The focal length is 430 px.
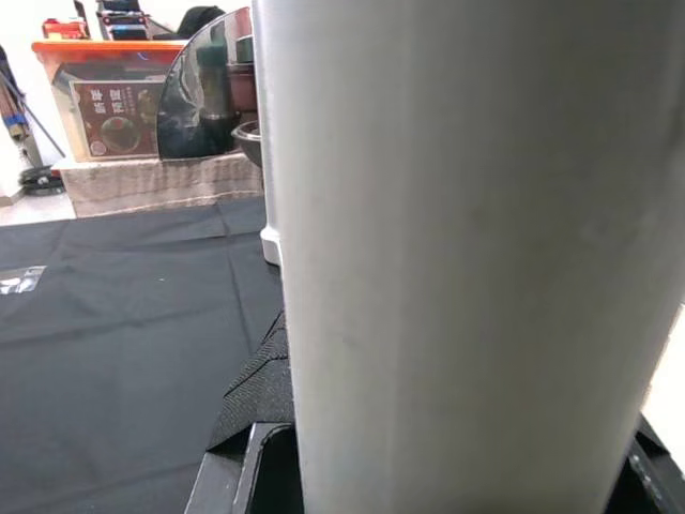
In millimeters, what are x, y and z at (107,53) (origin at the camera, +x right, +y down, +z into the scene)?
(-511, -442, 942)

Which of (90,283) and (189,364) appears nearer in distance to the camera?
(189,364)

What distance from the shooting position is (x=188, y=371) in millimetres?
352

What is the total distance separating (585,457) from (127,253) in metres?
0.58

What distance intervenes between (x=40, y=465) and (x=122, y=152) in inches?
35.25

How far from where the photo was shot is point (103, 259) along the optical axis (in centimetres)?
53.1

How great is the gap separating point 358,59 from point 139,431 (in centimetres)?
32.8

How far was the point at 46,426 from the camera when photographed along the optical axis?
0.30 meters

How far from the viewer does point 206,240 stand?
0.58 metres

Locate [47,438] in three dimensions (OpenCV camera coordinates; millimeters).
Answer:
(-199, 125, 293)

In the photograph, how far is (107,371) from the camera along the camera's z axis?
0.35 metres

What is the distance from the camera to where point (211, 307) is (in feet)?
1.43

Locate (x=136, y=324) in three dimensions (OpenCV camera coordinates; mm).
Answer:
(-193, 67, 408)

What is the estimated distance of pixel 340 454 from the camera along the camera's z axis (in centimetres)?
5.6

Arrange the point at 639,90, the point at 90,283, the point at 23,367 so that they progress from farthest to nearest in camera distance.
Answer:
the point at 90,283, the point at 23,367, the point at 639,90

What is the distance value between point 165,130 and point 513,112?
1.10 meters

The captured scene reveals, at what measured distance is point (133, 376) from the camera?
13.64 inches

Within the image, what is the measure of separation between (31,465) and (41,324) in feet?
0.56

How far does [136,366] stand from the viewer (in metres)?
0.36

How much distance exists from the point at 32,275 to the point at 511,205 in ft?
1.93

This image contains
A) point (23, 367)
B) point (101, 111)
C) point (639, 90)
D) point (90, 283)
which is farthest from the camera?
point (101, 111)

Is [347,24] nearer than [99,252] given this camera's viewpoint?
Yes

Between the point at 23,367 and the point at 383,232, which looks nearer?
the point at 383,232
